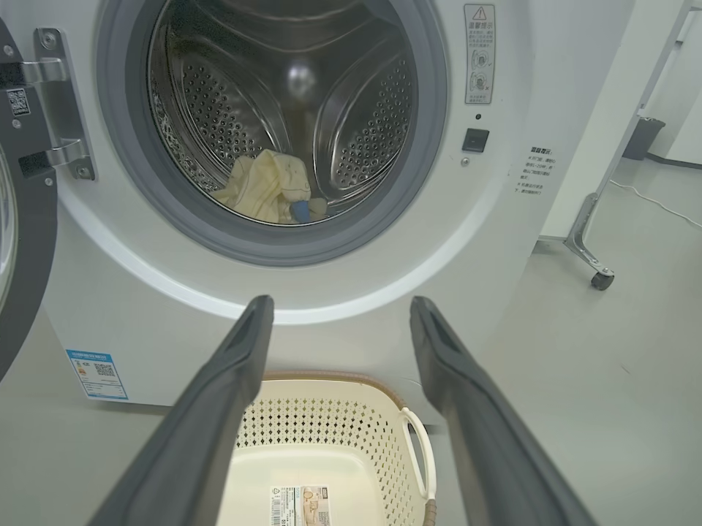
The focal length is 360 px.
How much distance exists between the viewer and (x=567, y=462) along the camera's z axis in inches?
22.05

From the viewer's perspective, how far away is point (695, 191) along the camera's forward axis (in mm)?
2208

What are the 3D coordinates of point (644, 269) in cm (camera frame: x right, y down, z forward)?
(97.5, 2.1, 118.3)

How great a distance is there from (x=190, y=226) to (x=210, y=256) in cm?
4.1

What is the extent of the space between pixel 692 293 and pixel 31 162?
1.557 metres

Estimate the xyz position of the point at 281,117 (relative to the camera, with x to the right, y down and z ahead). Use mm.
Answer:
(-123, -257, 615)

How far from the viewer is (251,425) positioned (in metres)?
0.489

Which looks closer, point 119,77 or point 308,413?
point 119,77

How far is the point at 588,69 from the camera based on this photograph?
0.943 feet

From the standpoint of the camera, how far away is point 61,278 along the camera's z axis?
393mm

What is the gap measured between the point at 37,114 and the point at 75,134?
0.044 meters

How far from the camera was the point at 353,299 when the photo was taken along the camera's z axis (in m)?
0.433

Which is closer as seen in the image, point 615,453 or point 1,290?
point 1,290

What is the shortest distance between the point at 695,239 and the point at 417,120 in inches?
72.09

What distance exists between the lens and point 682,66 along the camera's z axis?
264.6 cm

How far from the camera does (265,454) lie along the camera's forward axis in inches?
19.87
